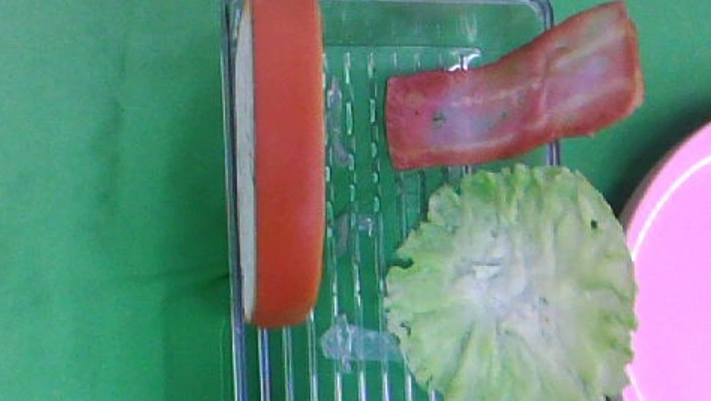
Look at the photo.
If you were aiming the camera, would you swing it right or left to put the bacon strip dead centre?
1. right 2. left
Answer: 1
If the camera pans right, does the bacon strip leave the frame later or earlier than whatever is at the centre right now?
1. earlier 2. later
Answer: 2
